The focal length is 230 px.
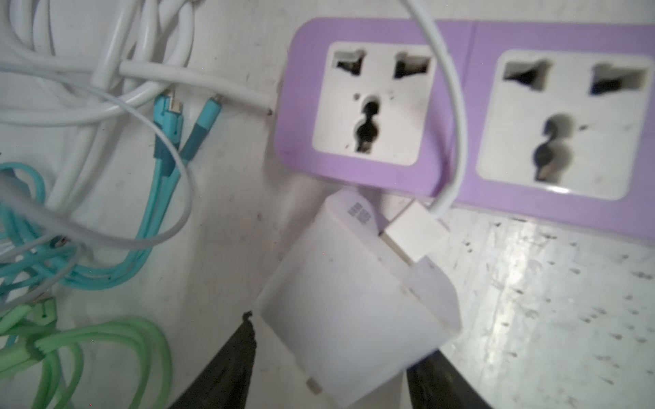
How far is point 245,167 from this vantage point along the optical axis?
0.118 meters

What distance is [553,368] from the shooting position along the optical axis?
86mm

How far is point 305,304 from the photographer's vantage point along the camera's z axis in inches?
2.87

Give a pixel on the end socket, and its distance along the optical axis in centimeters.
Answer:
[372, 102], 7.6 centimeters

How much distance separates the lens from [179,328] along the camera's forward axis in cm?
12.8

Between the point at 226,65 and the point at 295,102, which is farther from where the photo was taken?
the point at 226,65

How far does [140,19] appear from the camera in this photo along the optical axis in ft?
0.373

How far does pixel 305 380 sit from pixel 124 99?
152mm

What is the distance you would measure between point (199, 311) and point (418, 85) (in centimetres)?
14.3

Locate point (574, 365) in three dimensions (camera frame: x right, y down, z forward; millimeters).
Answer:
(91, 57, 84)

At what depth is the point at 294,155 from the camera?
0.259 ft

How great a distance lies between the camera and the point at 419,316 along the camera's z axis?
62mm

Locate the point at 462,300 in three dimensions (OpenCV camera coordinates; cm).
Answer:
(5.5, 3.8, 9.3)

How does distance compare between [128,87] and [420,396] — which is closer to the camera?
[420,396]

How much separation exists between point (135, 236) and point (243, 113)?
9.6cm

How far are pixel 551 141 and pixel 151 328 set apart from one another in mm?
192

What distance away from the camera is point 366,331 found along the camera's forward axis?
0.221 ft

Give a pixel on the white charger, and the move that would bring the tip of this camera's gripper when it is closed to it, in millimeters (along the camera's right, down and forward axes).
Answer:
(354, 301), offset (9, -23, -27)

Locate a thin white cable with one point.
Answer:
[457,117]

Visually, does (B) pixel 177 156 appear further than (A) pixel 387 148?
Yes
